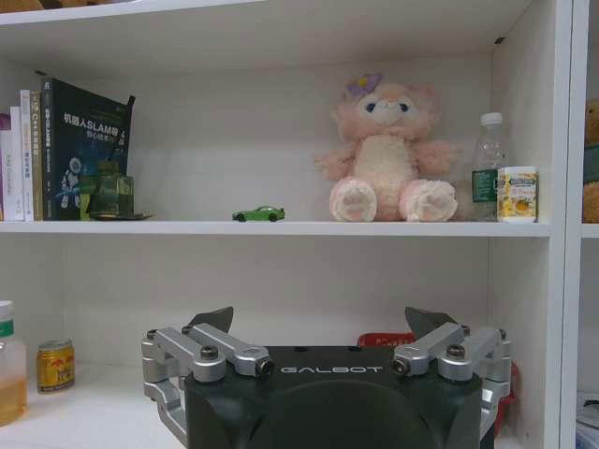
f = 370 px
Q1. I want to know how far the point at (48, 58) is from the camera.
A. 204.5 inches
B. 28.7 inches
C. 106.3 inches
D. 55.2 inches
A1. B

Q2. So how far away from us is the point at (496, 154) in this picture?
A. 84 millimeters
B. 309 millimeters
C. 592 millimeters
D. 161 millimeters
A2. C

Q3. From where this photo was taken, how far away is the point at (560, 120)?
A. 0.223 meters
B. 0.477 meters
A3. B

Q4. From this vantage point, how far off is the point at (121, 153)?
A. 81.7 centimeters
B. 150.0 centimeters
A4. A

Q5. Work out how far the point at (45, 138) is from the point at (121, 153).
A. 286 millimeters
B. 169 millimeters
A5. B

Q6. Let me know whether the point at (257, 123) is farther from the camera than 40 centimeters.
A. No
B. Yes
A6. B

